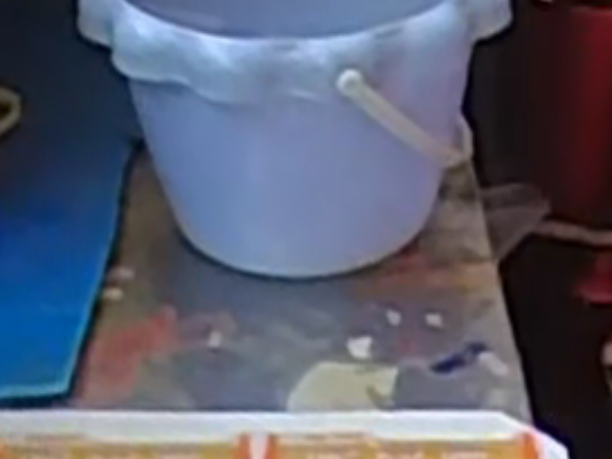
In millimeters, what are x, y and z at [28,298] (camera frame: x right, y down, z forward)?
(-102, 25, 650)

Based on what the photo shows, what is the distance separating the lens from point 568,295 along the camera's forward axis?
4.668ft

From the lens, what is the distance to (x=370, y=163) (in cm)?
62.3

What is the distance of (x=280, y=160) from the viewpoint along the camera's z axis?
2.066 ft

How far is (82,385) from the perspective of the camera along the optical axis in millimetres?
623

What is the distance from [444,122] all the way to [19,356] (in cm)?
17.9

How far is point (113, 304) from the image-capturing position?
2.177 ft

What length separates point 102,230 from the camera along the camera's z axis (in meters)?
0.691

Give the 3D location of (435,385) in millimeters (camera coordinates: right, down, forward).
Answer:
(45, 55, 617)

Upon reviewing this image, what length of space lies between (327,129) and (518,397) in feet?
0.374

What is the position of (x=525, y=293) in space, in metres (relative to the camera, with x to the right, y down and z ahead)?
(0.177, 0.052, 1.424)

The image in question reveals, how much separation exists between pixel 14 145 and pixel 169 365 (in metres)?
0.186

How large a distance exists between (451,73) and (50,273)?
16.7 cm

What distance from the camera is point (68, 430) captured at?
59.9 centimetres

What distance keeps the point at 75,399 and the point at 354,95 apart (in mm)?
143

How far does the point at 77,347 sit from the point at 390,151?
5.18 inches

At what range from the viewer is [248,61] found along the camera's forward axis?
0.588 meters

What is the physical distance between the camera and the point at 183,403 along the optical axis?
614 mm
